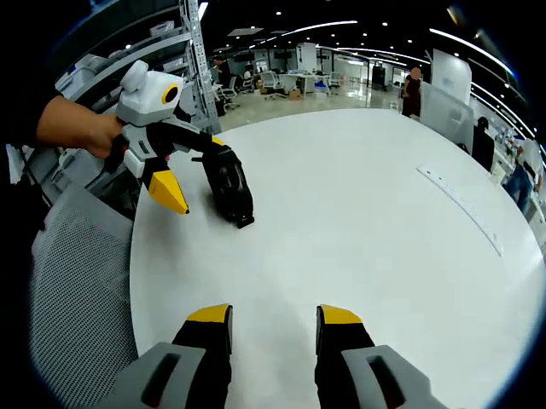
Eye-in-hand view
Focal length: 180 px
Question: Is the surface at (132, 268) or the surface at (262, 106) the nearer one?
Answer: The surface at (132, 268).

Question: distance from camera to the surface at (274, 246)?
Answer: 20.5 cm.

Question: Farther one, the surface at (324, 282) or the surface at (246, 229)?
Answer: The surface at (246, 229).

Question: Please report the distance between the lens and the tape measure at (226, 183).
Answer: 22.6 cm.

Question: Pick the farther one: the surface at (244, 357) or the surface at (160, 207).
Answer: The surface at (160, 207).

Question: Estimate, in the real 3D scene, the distance from the surface at (160, 207) to the tape measure at (226, 183).
Answer: 15.9 cm.

